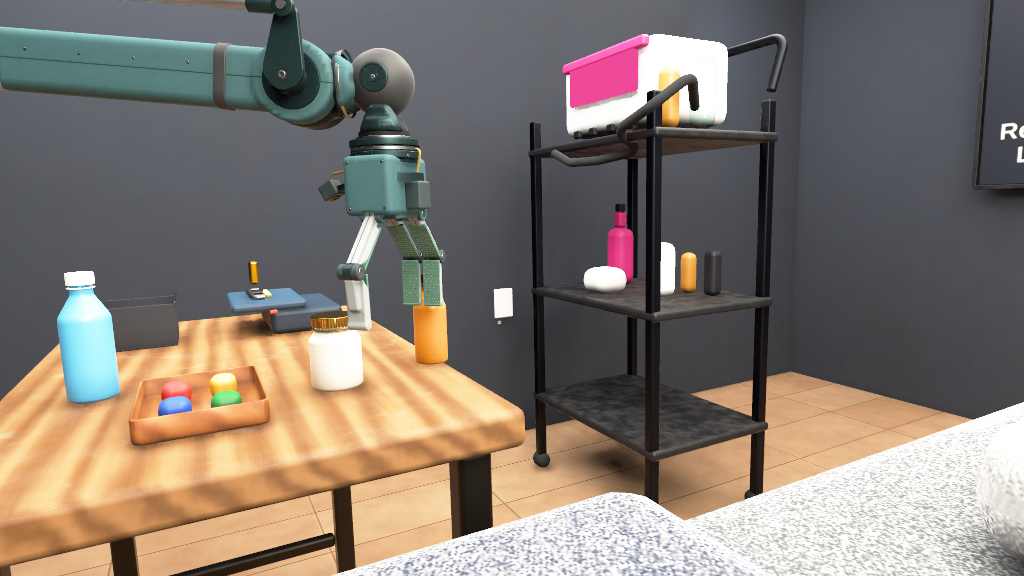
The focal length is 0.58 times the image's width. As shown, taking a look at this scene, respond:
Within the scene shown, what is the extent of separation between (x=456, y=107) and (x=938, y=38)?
227.5 centimetres

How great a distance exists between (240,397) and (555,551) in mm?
435

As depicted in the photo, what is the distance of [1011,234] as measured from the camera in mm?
2616

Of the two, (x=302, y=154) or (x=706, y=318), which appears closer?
(x=302, y=154)

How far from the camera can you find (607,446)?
2.607 m

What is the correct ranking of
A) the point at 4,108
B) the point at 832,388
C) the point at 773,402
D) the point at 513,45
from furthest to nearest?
the point at 832,388, the point at 773,402, the point at 513,45, the point at 4,108

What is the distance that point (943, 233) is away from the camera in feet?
9.360

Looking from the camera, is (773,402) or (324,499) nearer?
(324,499)

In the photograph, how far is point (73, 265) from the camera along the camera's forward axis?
193.8 cm

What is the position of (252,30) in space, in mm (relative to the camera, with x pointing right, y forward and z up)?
(-907, 2104, 900)

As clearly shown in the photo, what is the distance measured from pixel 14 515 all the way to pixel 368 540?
1.534 m

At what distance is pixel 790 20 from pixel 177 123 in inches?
122.61

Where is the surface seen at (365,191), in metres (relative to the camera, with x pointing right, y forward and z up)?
(-0.180, 0.738, 0.118)

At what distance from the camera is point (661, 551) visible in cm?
49.6

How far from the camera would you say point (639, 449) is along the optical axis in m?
1.830

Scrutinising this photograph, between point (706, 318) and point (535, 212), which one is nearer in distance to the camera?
point (535, 212)

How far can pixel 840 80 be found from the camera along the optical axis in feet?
10.608

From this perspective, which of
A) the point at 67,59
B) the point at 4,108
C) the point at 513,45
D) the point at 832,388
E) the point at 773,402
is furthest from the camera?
the point at 832,388

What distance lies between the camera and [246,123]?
212.7 centimetres

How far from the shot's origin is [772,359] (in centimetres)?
357.4

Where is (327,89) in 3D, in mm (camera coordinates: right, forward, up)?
(-225, 733, 242)

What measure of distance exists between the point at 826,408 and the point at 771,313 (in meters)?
0.690

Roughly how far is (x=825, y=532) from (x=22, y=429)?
890 mm
